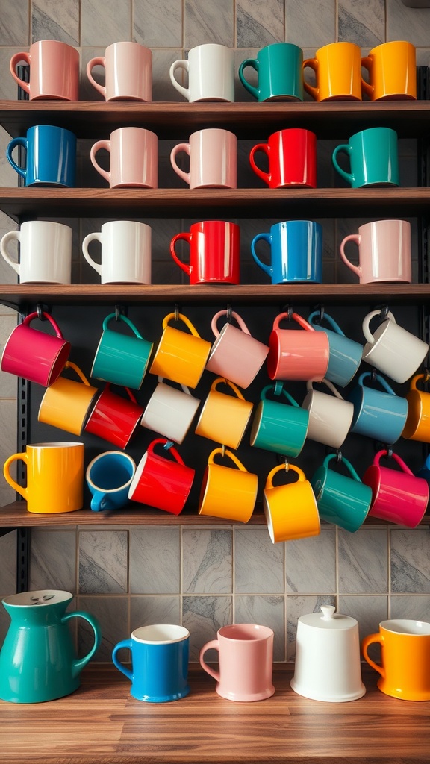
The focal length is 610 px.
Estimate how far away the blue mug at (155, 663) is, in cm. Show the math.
Opposite edges: (151, 625), (151, 702)
True size ≈ 14.6 cm
Size in the image = 702 - 625 = 77 px
Distance from the camera = focal length × true size / size in the image = 610 × 14.6 / 77 = 115.7 cm
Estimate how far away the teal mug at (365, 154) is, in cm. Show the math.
Opposite edges: (331, 157), (398, 157)
True size ≈ 13.1 cm
Size in the image = 398 - 331 = 67 px
Distance from the camera = focal length × true size / size in the image = 610 × 13.1 / 67 = 119.3 cm
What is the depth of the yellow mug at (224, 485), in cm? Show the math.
Opposite edges: (228, 449), (216, 518)
True size ≈ 13.2 cm
Size in the image = √((228 - 216)² + (518 - 449)²) = 70 px
Distance from the camera = focal length × true size / size in the image = 610 × 13.2 / 70 = 115.0 cm
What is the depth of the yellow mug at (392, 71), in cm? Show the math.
Opposite edges: (389, 42), (389, 100)
True size ≈ 11.6 cm
Size in the image = 100 - 42 = 58 px
Distance from the camera = focal length × true size / size in the image = 610 × 11.6 / 58 = 122.0 cm
